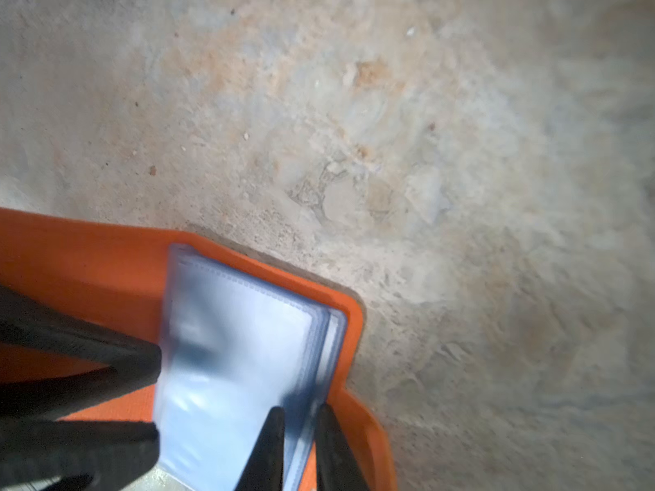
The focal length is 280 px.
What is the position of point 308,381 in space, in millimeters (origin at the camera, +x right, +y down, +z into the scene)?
(-7, 42, 88)

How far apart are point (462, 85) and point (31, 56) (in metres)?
0.189

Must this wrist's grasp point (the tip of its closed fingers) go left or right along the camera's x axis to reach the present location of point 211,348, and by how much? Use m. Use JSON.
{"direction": "left", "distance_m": 0.031}

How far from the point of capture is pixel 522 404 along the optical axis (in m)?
0.077

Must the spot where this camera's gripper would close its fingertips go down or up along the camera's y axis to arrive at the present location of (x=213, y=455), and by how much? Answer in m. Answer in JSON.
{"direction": "down", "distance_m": 0.023}

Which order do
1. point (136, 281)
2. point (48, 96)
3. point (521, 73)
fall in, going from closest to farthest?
point (521, 73) < point (136, 281) < point (48, 96)

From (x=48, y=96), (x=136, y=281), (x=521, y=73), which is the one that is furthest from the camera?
(x=48, y=96)

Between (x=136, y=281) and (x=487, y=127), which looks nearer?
(x=487, y=127)

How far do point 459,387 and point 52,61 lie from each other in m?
0.207

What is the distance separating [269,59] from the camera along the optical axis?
0.088 meters

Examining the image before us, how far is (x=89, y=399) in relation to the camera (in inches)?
3.34

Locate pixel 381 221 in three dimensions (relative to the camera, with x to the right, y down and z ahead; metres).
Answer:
(0.015, -0.006, 0.083)

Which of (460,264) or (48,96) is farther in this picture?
(48,96)

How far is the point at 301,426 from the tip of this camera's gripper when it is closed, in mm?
4

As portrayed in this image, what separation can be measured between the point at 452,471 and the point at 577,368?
44 millimetres

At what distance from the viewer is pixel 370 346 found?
88mm

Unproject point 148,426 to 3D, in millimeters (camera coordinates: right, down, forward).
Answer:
(-51, 48, 70)

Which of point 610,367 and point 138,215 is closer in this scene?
point 610,367

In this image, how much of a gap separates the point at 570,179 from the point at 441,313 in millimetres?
40

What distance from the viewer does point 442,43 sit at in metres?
0.074

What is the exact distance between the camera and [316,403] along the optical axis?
3.51 inches

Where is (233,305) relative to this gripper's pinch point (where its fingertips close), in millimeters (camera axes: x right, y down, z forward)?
(-21, -37, 2)

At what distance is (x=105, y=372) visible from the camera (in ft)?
0.292

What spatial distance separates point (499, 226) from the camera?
7.4cm

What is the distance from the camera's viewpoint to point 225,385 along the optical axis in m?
0.096

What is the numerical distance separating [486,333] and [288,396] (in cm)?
6.2

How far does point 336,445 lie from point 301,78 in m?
0.097
